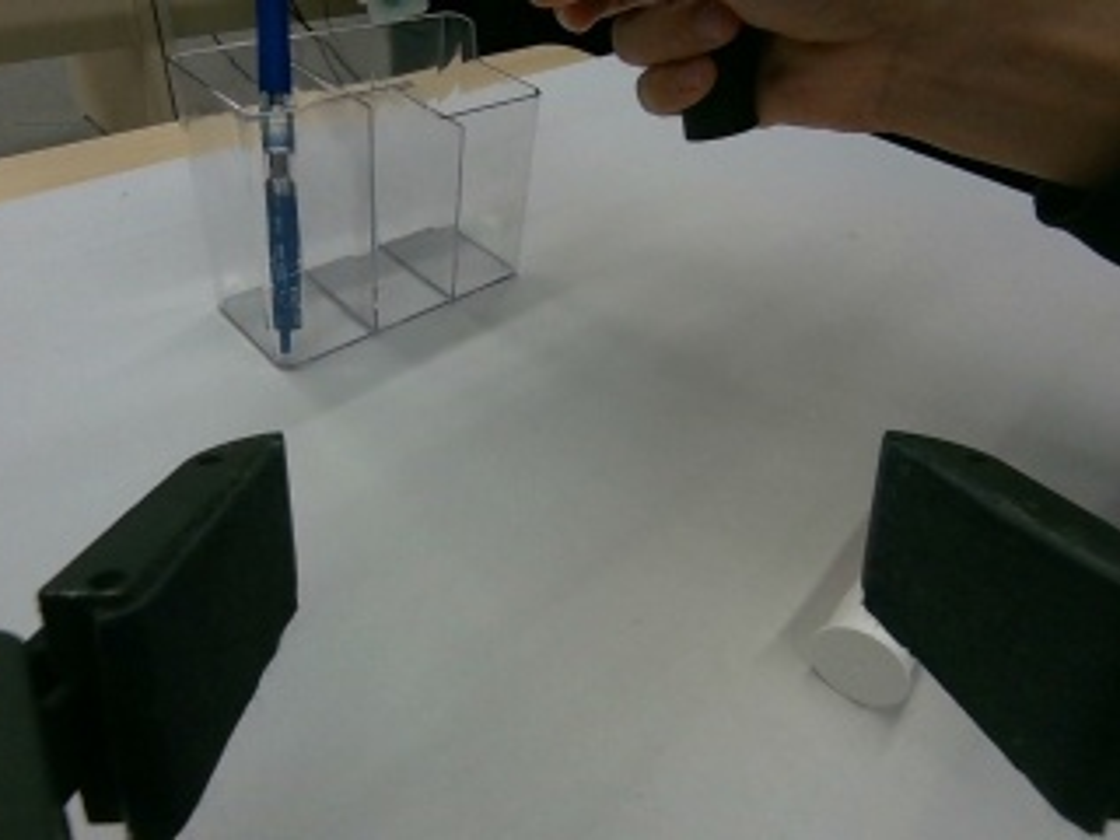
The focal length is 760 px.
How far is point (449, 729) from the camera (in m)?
0.20
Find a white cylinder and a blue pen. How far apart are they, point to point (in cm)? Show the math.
White cylinder: at (859, 659), depth ≈ 20.6 cm
Blue pen: at (278, 78), depth ≈ 26.9 cm
Offset in the image plane ≈ 25.8 cm
Depth offset = 26.9 - 20.6 = 6.3 cm
Distance = sqrt(offset in the image plane^2 + depth offset^2) = sqrt(25.8^2 + 6.3^2) = 26.6 cm
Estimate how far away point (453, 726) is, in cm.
19.8
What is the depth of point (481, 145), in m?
0.29
